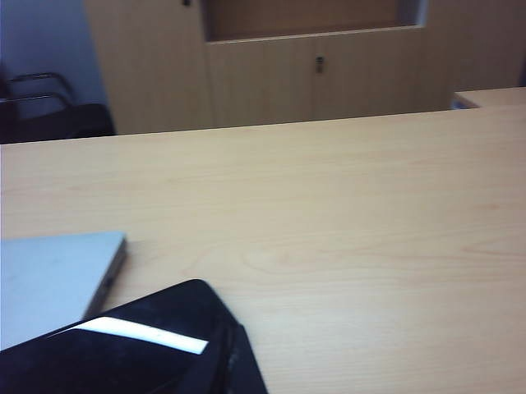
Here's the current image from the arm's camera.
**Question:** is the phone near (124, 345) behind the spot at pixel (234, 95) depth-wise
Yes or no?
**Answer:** no

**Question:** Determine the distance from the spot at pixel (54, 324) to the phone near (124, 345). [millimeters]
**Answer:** 67 millimeters

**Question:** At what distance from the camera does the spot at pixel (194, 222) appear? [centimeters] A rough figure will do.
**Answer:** 43 centimeters

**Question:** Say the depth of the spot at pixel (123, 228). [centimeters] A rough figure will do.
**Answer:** 43 centimeters

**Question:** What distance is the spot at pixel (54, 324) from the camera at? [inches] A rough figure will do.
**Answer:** 11 inches

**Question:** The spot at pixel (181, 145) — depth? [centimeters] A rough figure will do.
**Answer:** 65 centimeters

